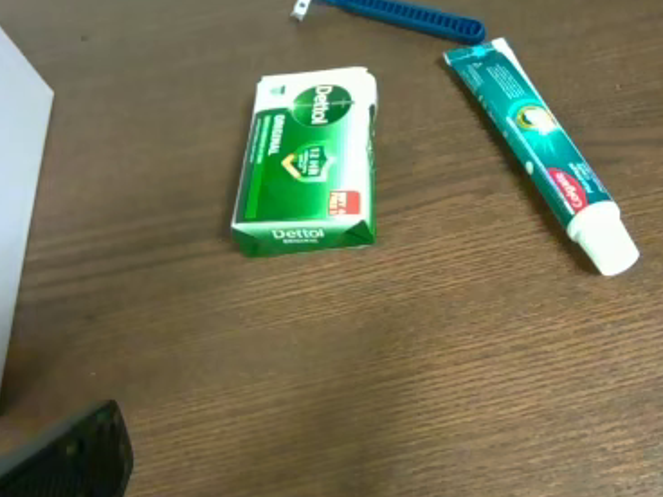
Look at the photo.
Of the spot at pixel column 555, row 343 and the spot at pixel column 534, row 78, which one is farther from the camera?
spot at pixel column 534, row 78

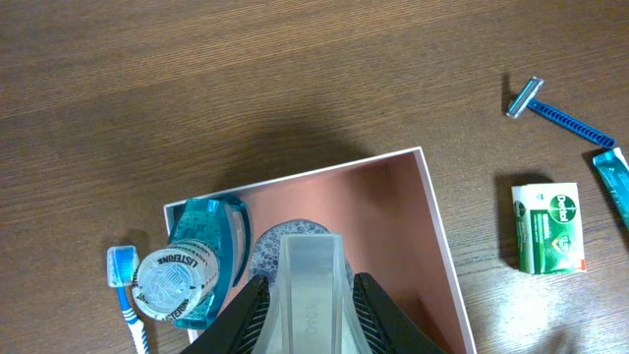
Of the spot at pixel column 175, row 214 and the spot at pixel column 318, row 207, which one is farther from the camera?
spot at pixel column 318, row 207

